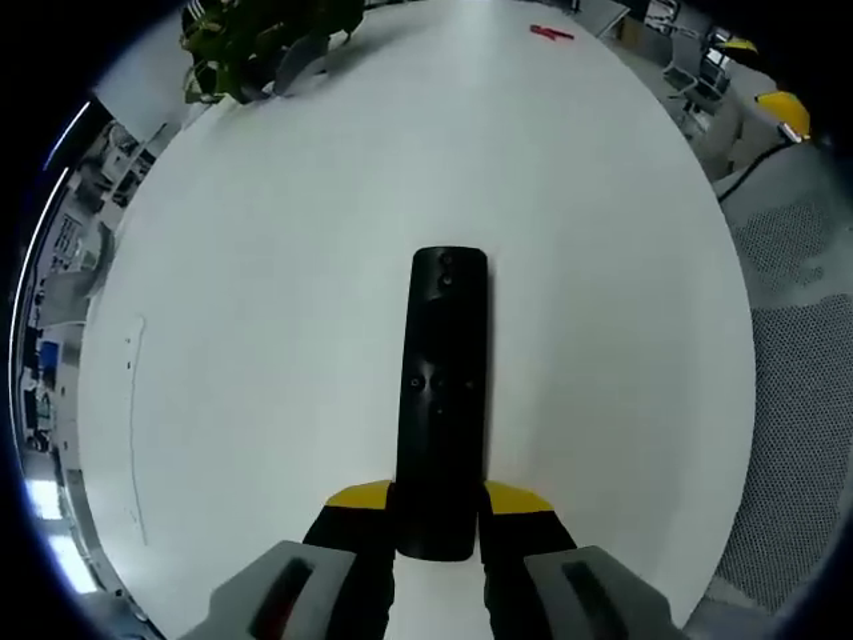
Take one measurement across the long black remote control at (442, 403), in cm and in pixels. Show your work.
Actual size ≈ 3.6 cm
Endpoints: (400, 399), (484, 407)
Size in pixels = √((484 - 400)² + (407 - 399)²) = 84 px
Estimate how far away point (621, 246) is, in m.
0.143
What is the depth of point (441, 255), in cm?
12.4
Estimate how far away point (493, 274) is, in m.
0.146
